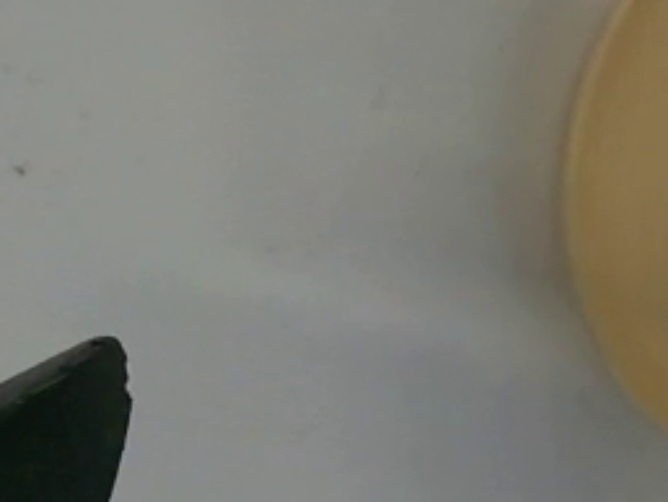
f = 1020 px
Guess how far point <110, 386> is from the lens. ~14.8 cm
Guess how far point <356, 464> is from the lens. ~31.3 cm
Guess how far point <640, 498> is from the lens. ~34.5 cm
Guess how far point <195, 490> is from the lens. ~30.2 cm
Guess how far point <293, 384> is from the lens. ~30.1 cm
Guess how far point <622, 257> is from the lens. ~31.4 cm
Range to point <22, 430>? ~11.9 cm
